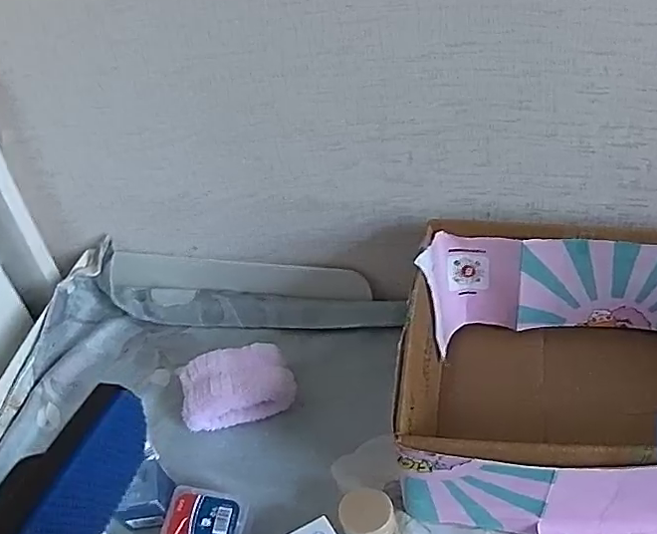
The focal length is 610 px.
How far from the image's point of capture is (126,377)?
0.507 m

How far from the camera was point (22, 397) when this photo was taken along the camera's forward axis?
0.462 meters

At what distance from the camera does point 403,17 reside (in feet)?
1.098

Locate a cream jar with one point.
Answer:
(367,516)

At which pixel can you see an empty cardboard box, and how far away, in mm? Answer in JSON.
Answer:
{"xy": [647, 395], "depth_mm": 371}

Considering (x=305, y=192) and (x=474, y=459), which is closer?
(x=474, y=459)

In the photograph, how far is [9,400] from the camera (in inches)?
17.86

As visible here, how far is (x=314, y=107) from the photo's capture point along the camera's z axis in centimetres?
39.6

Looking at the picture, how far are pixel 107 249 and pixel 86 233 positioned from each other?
0.95 inches

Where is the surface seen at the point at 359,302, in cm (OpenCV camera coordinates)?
(2.5, 2.8, 48.9)

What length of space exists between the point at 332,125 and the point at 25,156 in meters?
0.273

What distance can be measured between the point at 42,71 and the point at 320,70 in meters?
0.226

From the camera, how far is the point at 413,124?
0.375 meters

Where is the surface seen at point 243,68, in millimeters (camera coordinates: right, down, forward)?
(-59, -132, 394)

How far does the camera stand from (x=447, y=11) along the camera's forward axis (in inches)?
12.70

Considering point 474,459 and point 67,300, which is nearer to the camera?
point 474,459

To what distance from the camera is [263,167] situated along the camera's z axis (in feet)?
1.449
